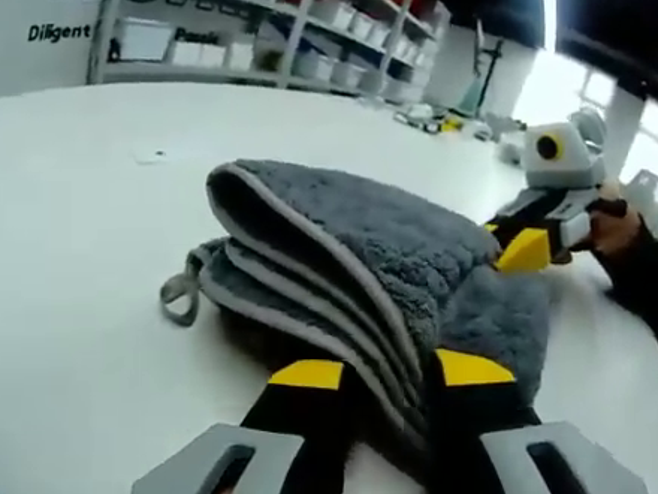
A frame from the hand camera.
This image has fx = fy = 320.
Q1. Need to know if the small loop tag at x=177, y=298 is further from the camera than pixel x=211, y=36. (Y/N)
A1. N.

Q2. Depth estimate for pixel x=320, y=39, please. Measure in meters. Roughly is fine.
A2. 3.16 meters.

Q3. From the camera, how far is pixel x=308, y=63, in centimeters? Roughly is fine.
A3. 276 centimeters.

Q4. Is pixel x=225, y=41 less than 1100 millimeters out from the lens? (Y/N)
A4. N.

